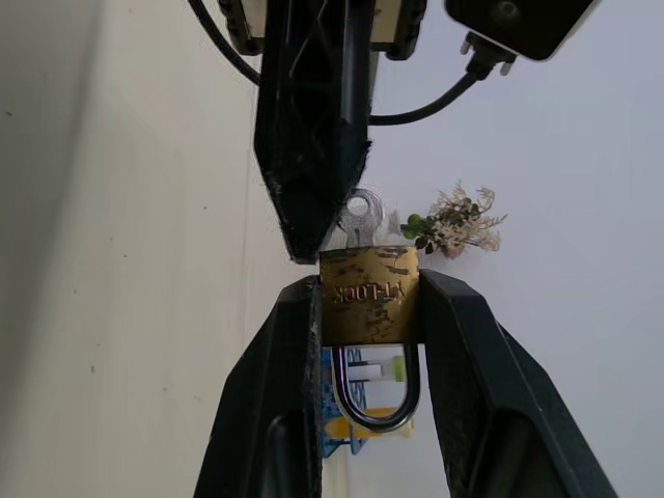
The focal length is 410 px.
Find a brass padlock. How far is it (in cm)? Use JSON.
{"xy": [368, 296], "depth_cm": 9.5}
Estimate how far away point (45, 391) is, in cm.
16.8
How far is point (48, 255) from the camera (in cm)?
17.9
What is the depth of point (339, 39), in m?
0.08
